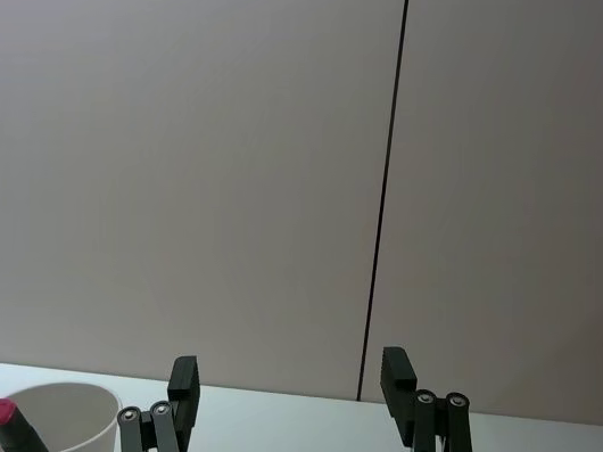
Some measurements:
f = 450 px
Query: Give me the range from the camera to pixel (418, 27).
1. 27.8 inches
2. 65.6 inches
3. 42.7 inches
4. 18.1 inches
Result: 4
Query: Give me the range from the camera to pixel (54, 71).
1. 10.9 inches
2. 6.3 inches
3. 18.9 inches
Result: 3
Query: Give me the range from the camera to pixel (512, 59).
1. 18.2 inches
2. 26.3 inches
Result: 1
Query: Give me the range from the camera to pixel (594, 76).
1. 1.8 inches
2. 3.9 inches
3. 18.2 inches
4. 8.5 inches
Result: 3
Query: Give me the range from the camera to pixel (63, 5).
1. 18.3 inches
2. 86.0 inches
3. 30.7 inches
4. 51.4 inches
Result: 1
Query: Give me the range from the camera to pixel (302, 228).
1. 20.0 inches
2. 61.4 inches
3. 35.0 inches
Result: 1
